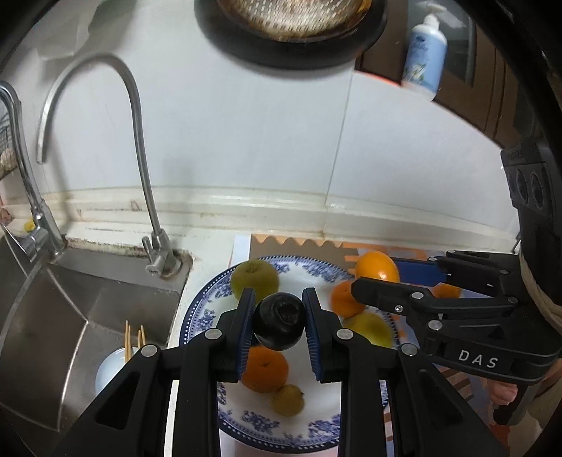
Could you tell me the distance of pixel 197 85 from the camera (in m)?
0.20

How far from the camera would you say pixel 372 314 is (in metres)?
0.18

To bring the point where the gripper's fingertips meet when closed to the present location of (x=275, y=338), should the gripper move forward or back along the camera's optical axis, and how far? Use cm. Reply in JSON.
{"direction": "back", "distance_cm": 3.6}

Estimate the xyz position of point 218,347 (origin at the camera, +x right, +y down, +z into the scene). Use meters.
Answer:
(-0.022, 0.040, 0.071)

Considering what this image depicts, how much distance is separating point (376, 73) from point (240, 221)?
12.95 inches

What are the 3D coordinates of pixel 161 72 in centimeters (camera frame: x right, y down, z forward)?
(-15.0, -21.3, 18.4)

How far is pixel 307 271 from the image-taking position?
259 mm

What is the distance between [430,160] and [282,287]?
0.30m

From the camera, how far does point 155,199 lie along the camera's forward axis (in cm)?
29.6

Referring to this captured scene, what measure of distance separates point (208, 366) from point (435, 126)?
0.38m

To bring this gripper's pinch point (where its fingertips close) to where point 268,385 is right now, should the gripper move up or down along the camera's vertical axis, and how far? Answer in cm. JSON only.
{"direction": "down", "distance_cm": 7.6}

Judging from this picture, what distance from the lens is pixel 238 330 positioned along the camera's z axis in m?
0.08

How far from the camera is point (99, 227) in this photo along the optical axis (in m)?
0.29

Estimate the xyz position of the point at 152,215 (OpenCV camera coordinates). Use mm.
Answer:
(-142, -26, 215)

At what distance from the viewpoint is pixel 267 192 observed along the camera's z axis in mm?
308

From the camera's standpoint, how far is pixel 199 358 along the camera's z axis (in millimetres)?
62

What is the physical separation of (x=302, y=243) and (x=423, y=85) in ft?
1.01

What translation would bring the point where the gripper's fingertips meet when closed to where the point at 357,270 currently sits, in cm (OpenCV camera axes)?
(5.5, -1.3, 1.1)

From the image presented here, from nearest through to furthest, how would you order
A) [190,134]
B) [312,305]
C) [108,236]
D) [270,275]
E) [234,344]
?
1. [234,344]
2. [312,305]
3. [270,275]
4. [190,134]
5. [108,236]

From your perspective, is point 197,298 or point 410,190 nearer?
point 197,298

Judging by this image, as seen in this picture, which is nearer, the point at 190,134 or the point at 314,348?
the point at 314,348

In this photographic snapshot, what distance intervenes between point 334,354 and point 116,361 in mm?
376

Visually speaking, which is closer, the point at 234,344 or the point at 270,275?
the point at 234,344

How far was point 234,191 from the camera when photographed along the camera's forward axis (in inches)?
12.00

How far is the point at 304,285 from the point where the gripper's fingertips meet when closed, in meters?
0.12

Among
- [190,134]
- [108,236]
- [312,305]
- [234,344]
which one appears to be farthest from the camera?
[108,236]

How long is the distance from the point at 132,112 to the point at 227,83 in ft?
0.41
